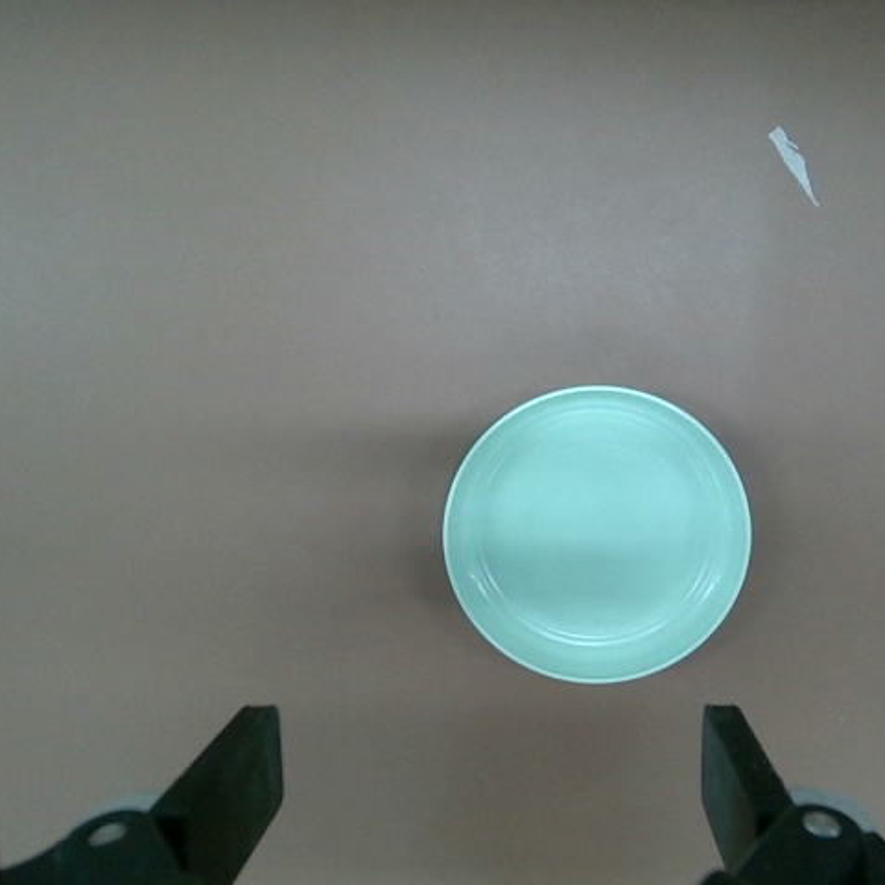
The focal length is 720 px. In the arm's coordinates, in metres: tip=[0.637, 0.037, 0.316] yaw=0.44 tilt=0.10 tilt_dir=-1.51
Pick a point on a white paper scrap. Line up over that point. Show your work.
White paper scrap: at (795, 165)
Spot straight below the gripper: (540, 458)
Offset right in the image ≈ 0.162 m
Offset up in the image ≈ 0.184 m
Image right, in the arm's axes = (cos(yaw), sin(yaw)) = (cos(0.44), sin(0.44)) = (0.905, 0.426)
Image up, in the arm's axes = (-sin(yaw), cos(yaw)) = (-0.426, 0.905)
Move = offset right × image right + offset up × image up = 0.162 × (0.905, 0.426) + 0.184 × (-0.426, 0.905) = (0.068, 0.236) m
Target = tip + move = (0.637, 0.037) + (0.068, 0.236) = (0.705, 0.273) m
Length of the move = √(0.068² + 0.236²) = 0.246 m
Lined up before the move (within 0.02 m)? 0.246 ≥ 0.02, so no
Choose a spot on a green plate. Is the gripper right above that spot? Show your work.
Green plate: at (598, 535)
Spot straight below the gripper: (540, 458)
Offset right in the image ≈ 0.037 m
Offset up in the image ≈ -0.053 m
Image right, in the arm's axes = (cos(yaw), sin(yaw)) = (cos(0.44), sin(0.44)) = (0.905, 0.426)
Image up, in the arm's axes = (-sin(yaw), cos(yaw)) = (-0.426, 0.905)
Move = offset right × image right + offset up × image up = 0.037 × (0.905, 0.426) + (-0.053) × (-0.426, 0.905) = (0.056, -0.032) m
Target = tip + move = (0.637, 0.037) + (0.056, -0.032) = (0.693, 0.005) m
Length of the move = √(0.056² + (-0.032)²) = 0.064 m
Lined up (within 0.02 m)? 0.064 ≥ 0.02, so no
